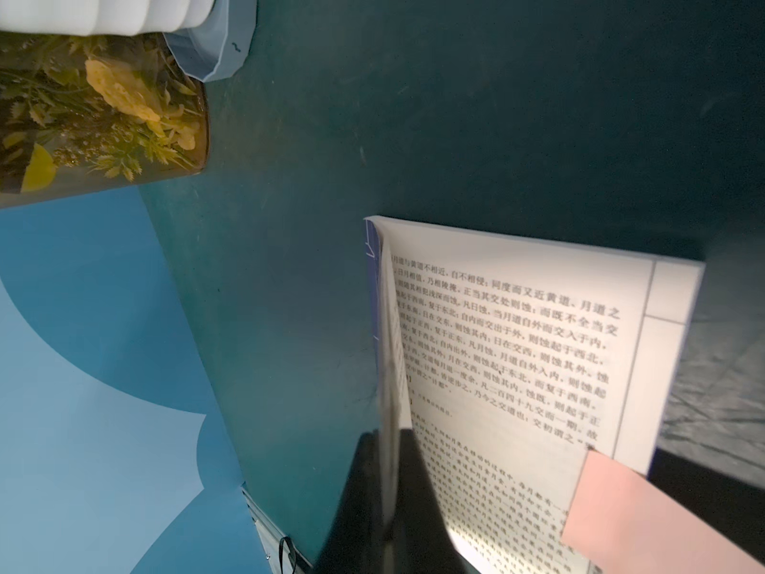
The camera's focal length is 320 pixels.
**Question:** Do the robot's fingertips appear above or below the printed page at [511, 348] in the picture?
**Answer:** Below

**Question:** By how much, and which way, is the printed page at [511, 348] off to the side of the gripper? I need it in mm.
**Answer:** Right: 51 mm

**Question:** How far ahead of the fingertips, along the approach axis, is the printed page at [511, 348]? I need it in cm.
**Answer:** 4.4 cm

